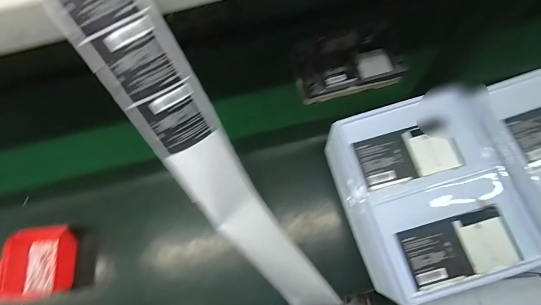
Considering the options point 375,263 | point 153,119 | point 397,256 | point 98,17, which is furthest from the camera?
point 375,263

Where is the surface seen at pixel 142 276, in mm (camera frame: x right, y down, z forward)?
(-286, 276, 658)

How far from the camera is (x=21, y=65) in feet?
2.637

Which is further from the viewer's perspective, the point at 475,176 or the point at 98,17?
the point at 475,176

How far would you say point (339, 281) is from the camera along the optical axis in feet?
2.053

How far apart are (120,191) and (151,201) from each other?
3.28 inches

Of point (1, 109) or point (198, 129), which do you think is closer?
point (198, 129)

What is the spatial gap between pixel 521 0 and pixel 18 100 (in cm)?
162.8

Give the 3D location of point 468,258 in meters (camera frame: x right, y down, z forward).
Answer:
(0.312, 0.167, 0.463)

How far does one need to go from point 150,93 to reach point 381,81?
550 millimetres

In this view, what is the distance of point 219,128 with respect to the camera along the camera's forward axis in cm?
40.7

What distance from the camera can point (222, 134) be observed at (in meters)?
0.413

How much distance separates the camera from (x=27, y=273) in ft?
2.100

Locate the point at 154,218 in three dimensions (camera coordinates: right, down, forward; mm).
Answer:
(-265, 150, 672)

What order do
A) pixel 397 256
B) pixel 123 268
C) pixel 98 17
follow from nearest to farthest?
pixel 98 17 → pixel 397 256 → pixel 123 268

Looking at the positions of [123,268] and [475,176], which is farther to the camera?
[123,268]

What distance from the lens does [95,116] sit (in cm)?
92.6

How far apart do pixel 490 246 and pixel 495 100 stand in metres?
0.254

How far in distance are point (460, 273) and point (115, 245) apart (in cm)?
68.8

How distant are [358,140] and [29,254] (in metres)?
0.741

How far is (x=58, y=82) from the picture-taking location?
0.847m

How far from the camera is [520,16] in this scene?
39.78 inches

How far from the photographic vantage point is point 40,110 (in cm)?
85.5
